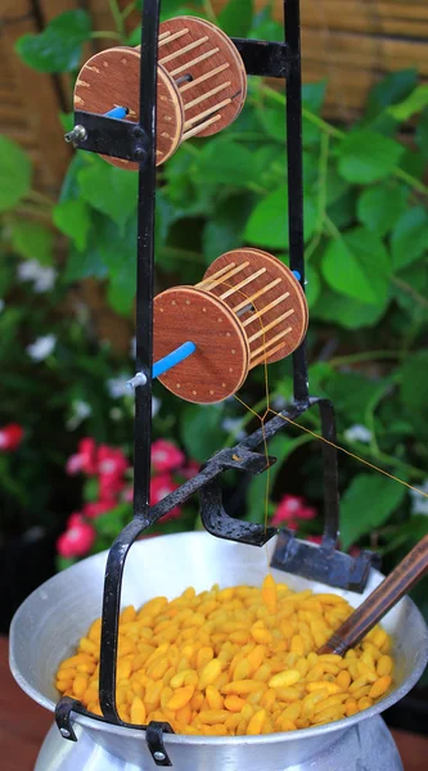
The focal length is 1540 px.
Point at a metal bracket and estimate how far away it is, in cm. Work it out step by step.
Location: (323, 562)
Opposite edges: (275, 550), (368, 573)
Apparent size = sqrt((368 - 275)^2 + (573 - 550)^2) = 96 px
Real size ≈ 10.3 cm
Depth = focal length * real size / apparent size = 1540 * 10.3 / 96 = 165.2 cm
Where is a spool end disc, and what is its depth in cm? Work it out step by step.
Location: (208, 341)
Opposite edges: (175, 287), (222, 398)
Apparent size = sqrt((222 - 175)^2 + (398 - 287)^2) = 121 px
Real size ≈ 10.9 cm
Depth = focal length * real size / apparent size = 1540 * 10.9 / 121 = 138.7 cm
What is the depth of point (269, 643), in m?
1.550
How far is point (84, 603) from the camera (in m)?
1.625
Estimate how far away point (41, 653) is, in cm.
155.8
